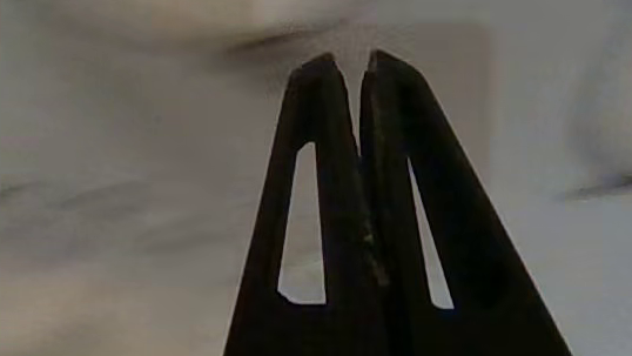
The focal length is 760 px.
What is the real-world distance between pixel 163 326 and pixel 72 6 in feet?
0.300

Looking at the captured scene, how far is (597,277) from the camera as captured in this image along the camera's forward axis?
0.254 m

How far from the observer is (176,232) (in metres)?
0.214

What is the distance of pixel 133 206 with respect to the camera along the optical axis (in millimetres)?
211

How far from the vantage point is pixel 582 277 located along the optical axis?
25.1cm

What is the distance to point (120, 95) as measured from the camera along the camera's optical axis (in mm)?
189

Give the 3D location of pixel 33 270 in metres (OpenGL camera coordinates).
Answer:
(-0.077, -0.025, -0.207)

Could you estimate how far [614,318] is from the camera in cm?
25.6

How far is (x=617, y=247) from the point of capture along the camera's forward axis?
25.6cm

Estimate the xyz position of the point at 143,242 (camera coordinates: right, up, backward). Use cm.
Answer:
(-4.9, -1.8, -21.4)

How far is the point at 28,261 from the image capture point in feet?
0.677

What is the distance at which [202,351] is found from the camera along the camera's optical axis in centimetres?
21.8

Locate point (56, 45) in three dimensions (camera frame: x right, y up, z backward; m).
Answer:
(-0.065, 0.033, -0.186)
